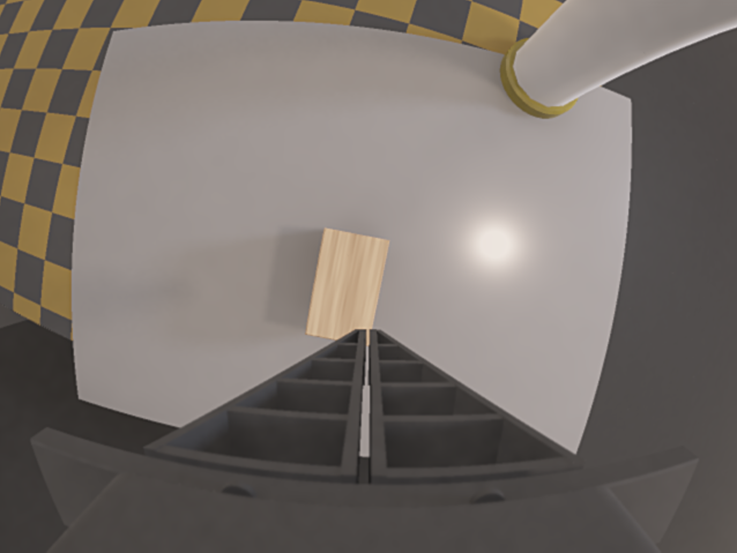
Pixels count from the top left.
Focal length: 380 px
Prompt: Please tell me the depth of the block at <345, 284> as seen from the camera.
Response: About 0.290 m

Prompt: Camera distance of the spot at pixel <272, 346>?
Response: About 0.364 m

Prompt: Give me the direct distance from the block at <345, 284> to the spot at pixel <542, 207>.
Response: About 0.223 m

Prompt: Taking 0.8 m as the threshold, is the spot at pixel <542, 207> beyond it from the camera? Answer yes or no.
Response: No

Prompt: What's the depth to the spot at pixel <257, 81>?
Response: About 0.334 m

